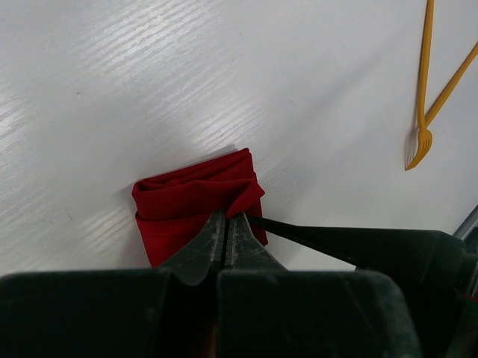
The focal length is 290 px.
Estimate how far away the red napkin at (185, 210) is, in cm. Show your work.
Physical size ~ 7.2 cm
Opposite edges: (138, 226), (259, 186)
Size in the image = sqrt((259 - 138)**2 + (226 - 186)**2) = 127 px
Distance from the camera = focal length * physical size / size in the image = 290 * 7.2 / 127 = 16.4 cm
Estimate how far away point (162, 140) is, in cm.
17.3
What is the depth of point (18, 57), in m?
0.129
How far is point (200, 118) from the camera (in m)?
0.182
